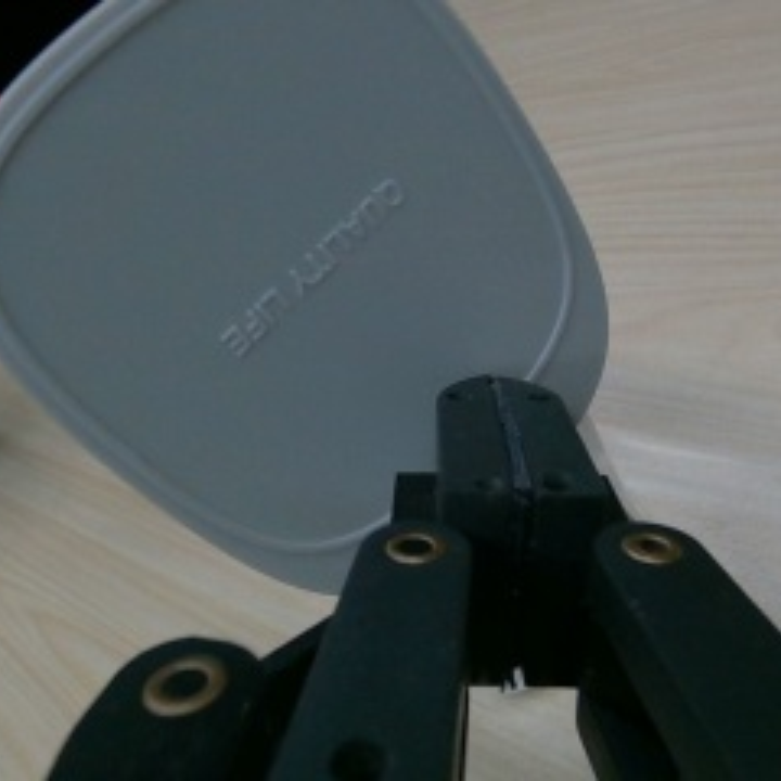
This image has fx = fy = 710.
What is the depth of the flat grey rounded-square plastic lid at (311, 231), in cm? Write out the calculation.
Actual size: about 7.5 cm
Opposite edges: (52, 413), (508, 94)
Size in the image = sqrt((508 - 52)^2 + (413 - 94)^2) = 557 px
Depth = focal length * actual size / size in the image = 710 * 7.5 / 557 = 9.6 cm
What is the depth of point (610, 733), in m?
0.072
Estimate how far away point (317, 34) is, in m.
0.087
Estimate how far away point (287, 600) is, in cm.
25.2
